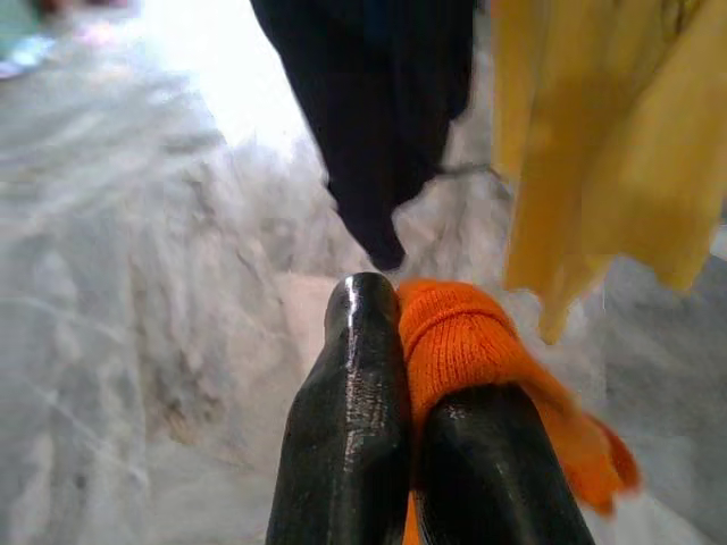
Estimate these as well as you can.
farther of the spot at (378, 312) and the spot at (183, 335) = spot at (183, 335)
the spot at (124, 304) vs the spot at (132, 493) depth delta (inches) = 8.1
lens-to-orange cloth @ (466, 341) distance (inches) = 2.5
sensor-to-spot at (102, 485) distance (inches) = 31.1
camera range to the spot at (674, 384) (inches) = 29.8
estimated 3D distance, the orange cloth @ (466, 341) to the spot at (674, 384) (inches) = 34.2
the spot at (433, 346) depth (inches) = 2.6
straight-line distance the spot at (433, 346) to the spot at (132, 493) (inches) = 35.2
